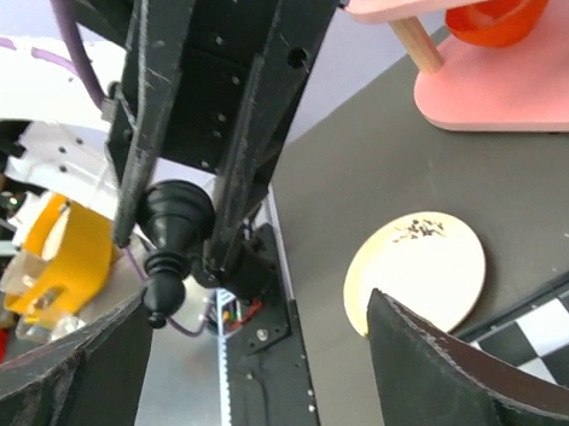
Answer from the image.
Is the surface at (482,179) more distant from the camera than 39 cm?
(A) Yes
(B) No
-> (A) Yes
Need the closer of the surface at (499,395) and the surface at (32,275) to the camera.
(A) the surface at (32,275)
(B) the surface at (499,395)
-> (B) the surface at (499,395)
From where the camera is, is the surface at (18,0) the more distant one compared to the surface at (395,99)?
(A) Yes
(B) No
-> (A) Yes
